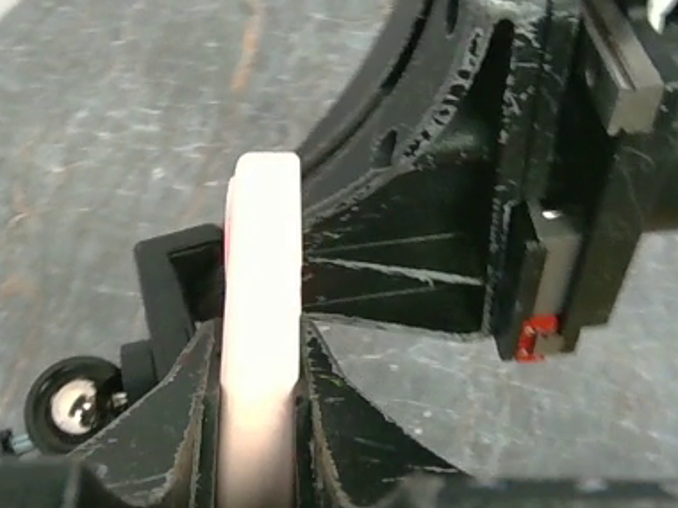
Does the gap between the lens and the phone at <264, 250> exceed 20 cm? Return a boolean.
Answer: false
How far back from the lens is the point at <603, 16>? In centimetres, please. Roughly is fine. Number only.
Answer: 12
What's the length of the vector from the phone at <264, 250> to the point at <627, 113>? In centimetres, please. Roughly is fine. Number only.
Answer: 6
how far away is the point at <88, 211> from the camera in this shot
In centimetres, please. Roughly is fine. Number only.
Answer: 39
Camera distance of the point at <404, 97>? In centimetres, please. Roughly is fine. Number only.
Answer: 14
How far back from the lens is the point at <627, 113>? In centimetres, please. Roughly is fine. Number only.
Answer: 11
